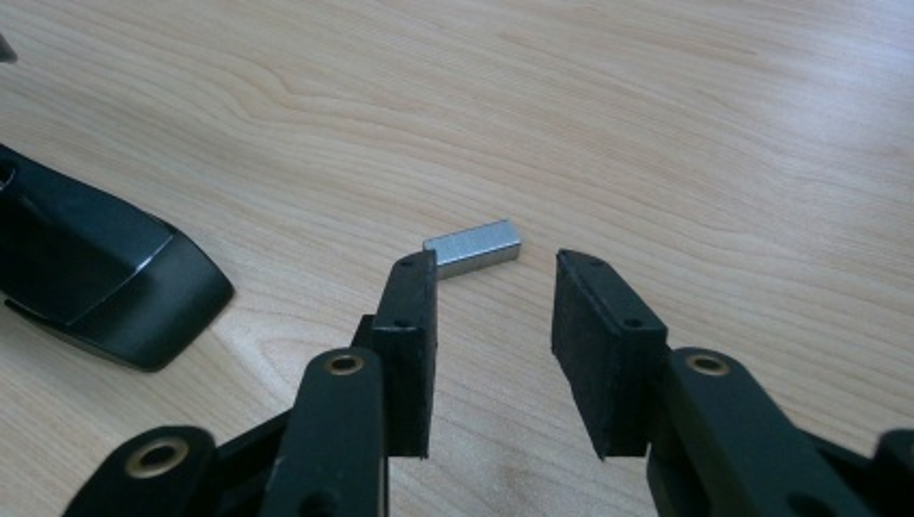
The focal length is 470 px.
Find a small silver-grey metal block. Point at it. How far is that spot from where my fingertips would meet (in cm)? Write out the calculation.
Where the fingertips would meet: at (493, 285), depth ≈ 11.2 cm
Small silver-grey metal block: at (471, 246), depth ≈ 17.3 cm
Forward = object depth − fingertip depth = 17.3 − 11.2 = 6.1 cm
Right of the fingertips ≈ -0.3 cm
Down from the fingertips ≈ -1.1 cm
Distance = √(forward² + right² + down²) = √(6.1² + (-0.3)² + (-1.1)²) = 6.2 cm
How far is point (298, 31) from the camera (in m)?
0.277
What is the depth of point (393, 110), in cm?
23.5
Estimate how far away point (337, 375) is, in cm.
6.6
